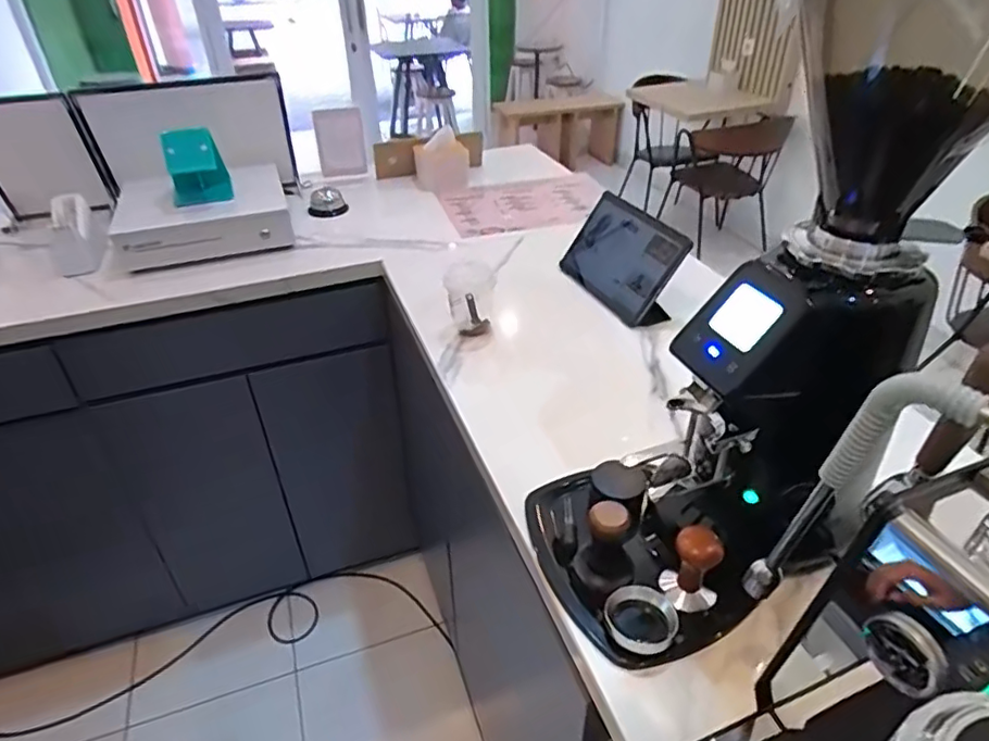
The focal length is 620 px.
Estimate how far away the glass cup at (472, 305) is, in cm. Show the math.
Edge pixels: (465, 259), (465, 341)
Physical span: about 13.4 cm
Apparent span = 341 - 259 = 82 px
Depth = focal length * physical span / apparent span = 620 * 13.4 / 82 = 101.3 cm
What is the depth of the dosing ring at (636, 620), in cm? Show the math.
Edge pixels: (604, 620), (678, 620)
Physical span: about 7.2 cm
Apparent span = 678 - 604 = 74 px
Depth = focal length * physical span / apparent span = 620 * 7.2 / 74 = 60.3 cm
